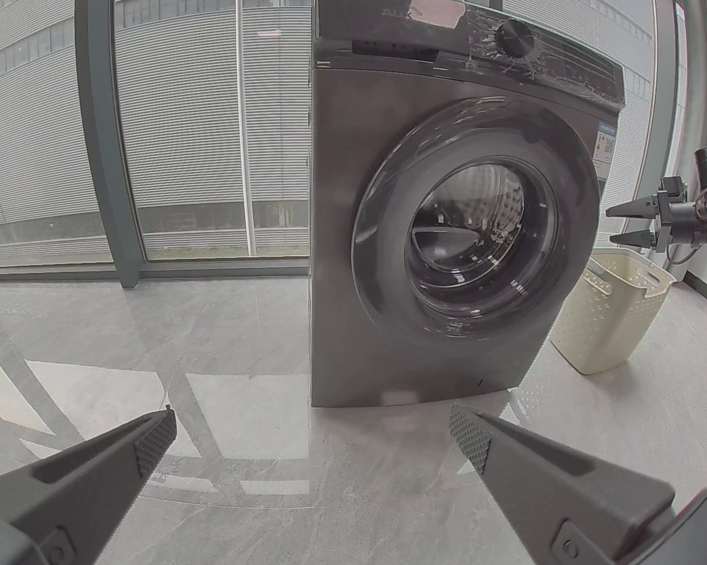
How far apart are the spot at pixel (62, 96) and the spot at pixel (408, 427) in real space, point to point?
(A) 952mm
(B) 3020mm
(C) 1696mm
C
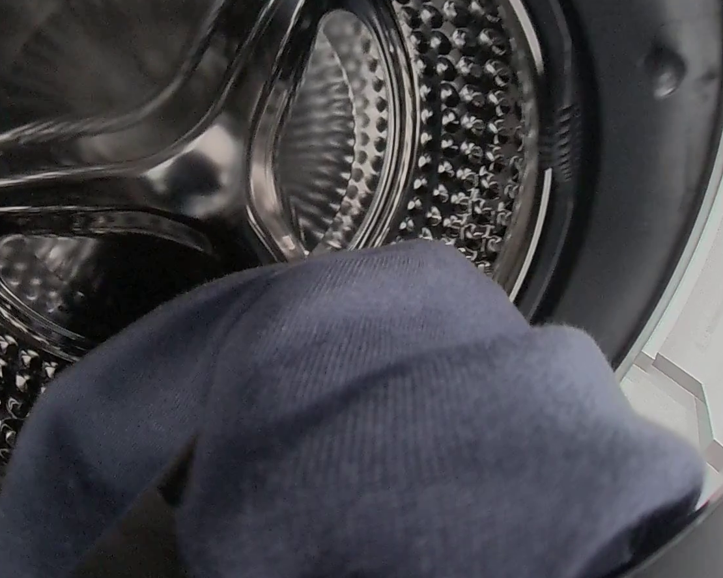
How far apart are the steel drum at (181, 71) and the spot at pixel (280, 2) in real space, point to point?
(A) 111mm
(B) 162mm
A
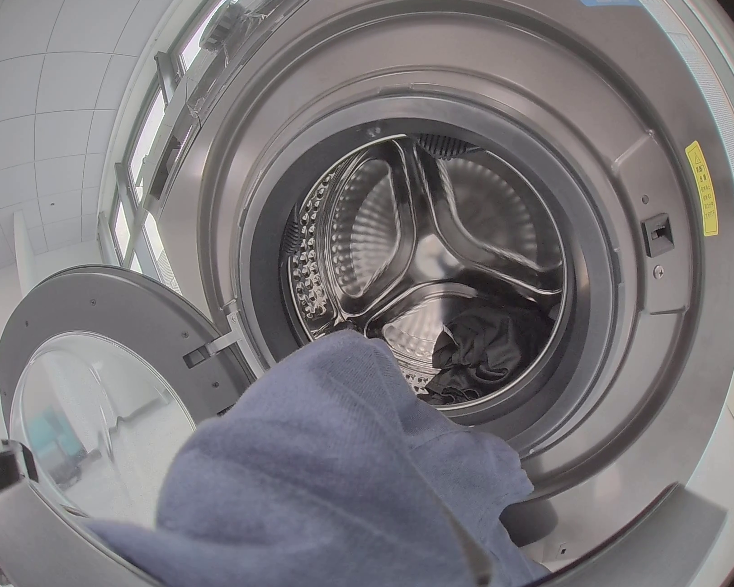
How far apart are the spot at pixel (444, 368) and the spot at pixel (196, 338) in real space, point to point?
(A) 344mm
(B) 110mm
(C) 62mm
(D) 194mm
A
